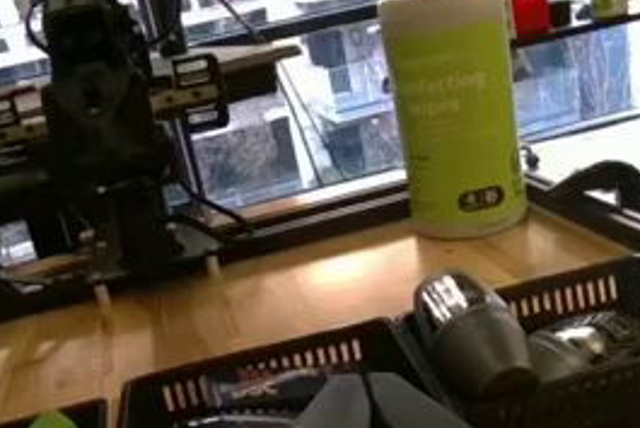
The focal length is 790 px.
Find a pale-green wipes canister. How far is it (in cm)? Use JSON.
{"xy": [448, 20], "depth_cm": 62.2}
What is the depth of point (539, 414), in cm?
35.5
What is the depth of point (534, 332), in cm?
44.9
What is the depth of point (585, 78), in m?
3.801
